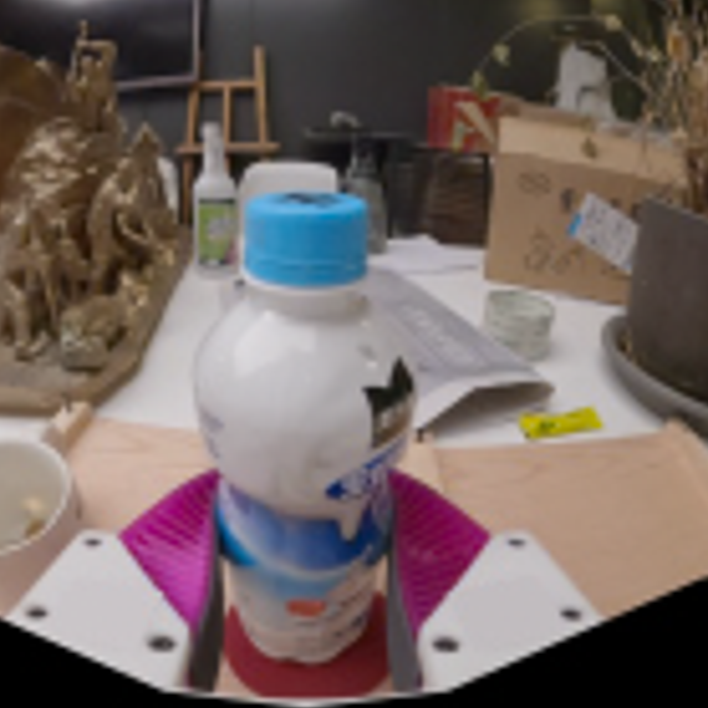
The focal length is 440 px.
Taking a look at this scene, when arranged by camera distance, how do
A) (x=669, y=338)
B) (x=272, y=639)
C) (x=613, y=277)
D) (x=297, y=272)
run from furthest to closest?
(x=613, y=277) → (x=669, y=338) → (x=272, y=639) → (x=297, y=272)

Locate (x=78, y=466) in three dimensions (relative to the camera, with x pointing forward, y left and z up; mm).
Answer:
(277, 200, -90)

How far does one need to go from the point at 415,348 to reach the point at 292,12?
2256 millimetres

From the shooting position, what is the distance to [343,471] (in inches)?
3.75

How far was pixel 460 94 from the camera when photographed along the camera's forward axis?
5.466ft

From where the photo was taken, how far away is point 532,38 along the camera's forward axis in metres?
1.93

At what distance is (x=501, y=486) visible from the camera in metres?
0.30

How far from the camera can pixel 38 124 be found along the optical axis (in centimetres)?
43.9

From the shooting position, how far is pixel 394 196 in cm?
207.3

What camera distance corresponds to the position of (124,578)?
0.263 ft

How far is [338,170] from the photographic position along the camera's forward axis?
7.136 ft

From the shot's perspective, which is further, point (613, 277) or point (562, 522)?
point (613, 277)

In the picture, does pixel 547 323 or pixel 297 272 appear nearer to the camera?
pixel 297 272

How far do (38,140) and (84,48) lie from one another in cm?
13.6

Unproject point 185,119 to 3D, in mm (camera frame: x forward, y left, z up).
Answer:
(2024, 888, 1247)

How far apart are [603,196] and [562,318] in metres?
0.21

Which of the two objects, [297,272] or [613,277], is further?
[613,277]

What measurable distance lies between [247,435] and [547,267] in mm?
689

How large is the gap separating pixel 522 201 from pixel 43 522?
2.332 feet

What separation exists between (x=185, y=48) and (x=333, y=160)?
1013mm

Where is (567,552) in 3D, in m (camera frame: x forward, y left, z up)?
(0.244, -0.142, -0.133)

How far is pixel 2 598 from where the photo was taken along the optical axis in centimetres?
12.8

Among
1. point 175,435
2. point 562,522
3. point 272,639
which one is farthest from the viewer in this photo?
point 175,435
